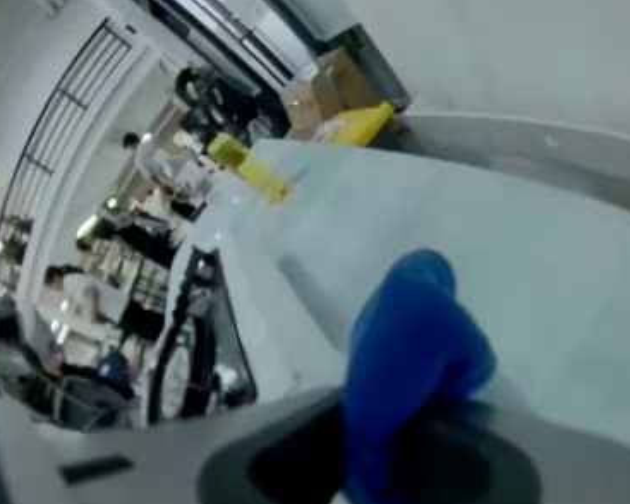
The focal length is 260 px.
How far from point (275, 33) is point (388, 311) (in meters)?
2.547

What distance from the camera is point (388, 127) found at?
0.943 m

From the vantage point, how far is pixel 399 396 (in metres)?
0.074

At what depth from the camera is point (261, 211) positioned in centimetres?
50.8

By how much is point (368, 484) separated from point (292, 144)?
25.33 inches

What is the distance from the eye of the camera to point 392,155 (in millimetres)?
305

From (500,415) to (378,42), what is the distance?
1111 millimetres

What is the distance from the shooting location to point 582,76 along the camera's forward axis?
333 millimetres

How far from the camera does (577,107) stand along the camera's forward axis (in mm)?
407

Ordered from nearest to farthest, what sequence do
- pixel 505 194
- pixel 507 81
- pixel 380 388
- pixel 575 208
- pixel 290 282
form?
pixel 380 388 → pixel 575 208 → pixel 505 194 → pixel 290 282 → pixel 507 81

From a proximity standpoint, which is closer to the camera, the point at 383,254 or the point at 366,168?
the point at 383,254

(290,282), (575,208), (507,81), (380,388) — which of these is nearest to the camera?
(380,388)

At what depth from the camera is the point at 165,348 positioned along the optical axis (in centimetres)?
29.7

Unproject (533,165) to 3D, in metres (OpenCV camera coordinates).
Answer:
(0.562, -0.241, 0.511)

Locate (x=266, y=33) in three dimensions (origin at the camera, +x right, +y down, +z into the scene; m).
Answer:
(-0.498, -1.867, 1.890)

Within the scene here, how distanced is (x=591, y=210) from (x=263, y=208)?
1.614ft

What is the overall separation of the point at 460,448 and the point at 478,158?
84.5cm

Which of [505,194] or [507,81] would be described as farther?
[507,81]

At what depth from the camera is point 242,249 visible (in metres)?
0.287

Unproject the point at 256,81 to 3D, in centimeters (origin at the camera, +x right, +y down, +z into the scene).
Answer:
(-76.7, -202.1, 283.4)

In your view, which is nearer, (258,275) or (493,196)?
(493,196)

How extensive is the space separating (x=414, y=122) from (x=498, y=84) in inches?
11.69

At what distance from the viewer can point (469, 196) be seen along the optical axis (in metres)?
0.194
